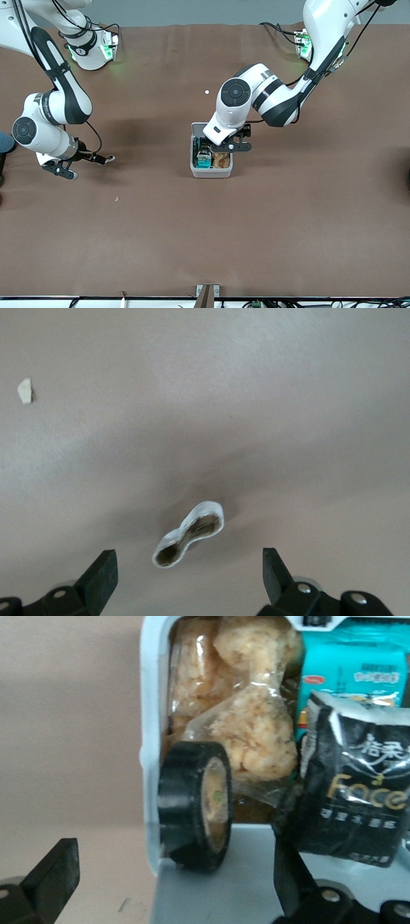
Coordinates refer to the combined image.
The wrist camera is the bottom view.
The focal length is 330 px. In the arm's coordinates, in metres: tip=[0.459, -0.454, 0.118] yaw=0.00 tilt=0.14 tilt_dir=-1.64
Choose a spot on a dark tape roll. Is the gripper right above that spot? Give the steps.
Dark tape roll: at (195, 805)
Where the gripper would land: (176, 861)
Error right in the picture ≈ 0.010 m
Error up in the picture ≈ 0.036 m
Picture right, in the arm's axes = (cos(yaw), sin(yaw)) = (cos(0.00), sin(0.00)) = (1.000, 0.000)
Picture up, in the arm's axes = (-sin(yaw), cos(yaw)) = (0.000, 1.000)
Move = error right × picture right + error up × picture up = 0.010 × (1.000, 0.000) + 0.036 × (0.000, 1.000) = (0.010, 0.036) m
Goal = tip + move = (0.459, -0.454) + (0.010, 0.036) = (0.469, -0.418) m
Length of the move = √(0.010² + 0.036²) = 0.037 m
Lined up (within 0.02 m)? 0.037 ≥ 0.02, so no
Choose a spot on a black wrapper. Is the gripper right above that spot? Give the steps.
Black wrapper: at (370, 782)
Where the gripper would land: (176, 861)
Error right in the picture ≈ 0.086 m
Error up in the picture ≈ 0.044 m
Picture right, in the arm's axes = (cos(yaw), sin(yaw)) = (cos(0.00), sin(0.00)) = (1.000, 0.000)
Picture up, in the arm's axes = (-sin(yaw), cos(yaw)) = (0.000, 1.000)
Move = error right × picture right + error up × picture up = 0.086 × (1.000, 0.000) + 0.044 × (0.000, 1.000) = (0.086, 0.044) m
Goal = tip + move = (0.459, -0.454) + (0.086, 0.044) = (0.545, -0.410) m
Length of the move = √(0.086² + 0.044²) = 0.097 m
Lined up (within 0.02 m)? 0.097 ≥ 0.02, so no
